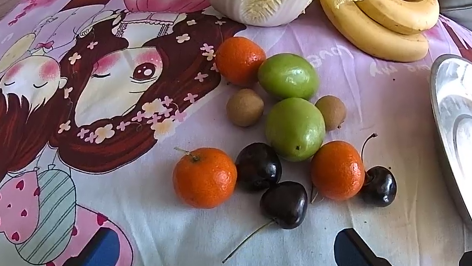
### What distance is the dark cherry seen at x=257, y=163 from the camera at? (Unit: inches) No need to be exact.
6 inches

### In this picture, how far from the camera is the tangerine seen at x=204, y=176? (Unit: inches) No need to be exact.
5 inches

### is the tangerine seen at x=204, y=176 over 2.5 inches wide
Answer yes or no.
no

